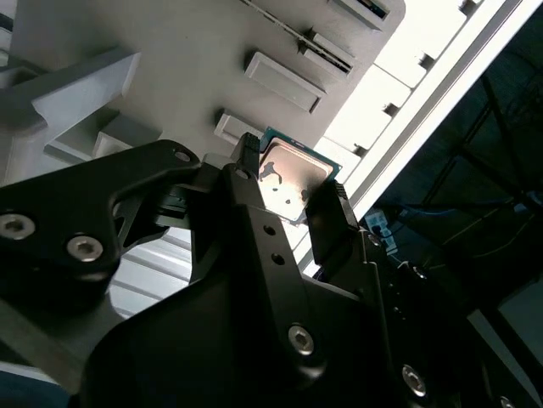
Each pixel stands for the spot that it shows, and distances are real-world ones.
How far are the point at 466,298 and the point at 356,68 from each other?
5.482 ft

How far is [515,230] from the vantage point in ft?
4.51

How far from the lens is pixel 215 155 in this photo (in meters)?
0.13

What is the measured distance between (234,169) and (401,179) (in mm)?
1223

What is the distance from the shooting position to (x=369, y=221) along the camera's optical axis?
132.0 centimetres

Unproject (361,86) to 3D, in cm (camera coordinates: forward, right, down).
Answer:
(25.0, 6.8, -8.7)

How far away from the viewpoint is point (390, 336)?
77 millimetres

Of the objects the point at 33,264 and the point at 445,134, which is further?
the point at 445,134

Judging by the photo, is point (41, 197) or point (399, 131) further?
point (399, 131)

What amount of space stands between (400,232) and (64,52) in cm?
131.3

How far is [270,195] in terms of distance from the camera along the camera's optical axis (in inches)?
5.98

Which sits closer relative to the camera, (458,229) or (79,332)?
(79,332)

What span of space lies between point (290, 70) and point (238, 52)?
3.7 cm

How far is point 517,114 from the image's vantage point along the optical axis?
112.3 centimetres

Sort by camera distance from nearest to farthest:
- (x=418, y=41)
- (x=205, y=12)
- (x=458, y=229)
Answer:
(x=205, y=12) < (x=418, y=41) < (x=458, y=229)

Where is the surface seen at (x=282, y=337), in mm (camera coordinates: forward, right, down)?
(61, 2, 25)

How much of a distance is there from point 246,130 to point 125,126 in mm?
86

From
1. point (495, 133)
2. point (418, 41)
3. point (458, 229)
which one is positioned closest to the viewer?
point (418, 41)

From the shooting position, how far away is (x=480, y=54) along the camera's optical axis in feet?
0.78

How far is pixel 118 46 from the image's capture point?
0.22 metres

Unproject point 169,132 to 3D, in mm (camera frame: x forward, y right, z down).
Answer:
(256, -77, -53)

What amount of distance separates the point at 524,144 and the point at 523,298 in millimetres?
534

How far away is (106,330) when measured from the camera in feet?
0.21
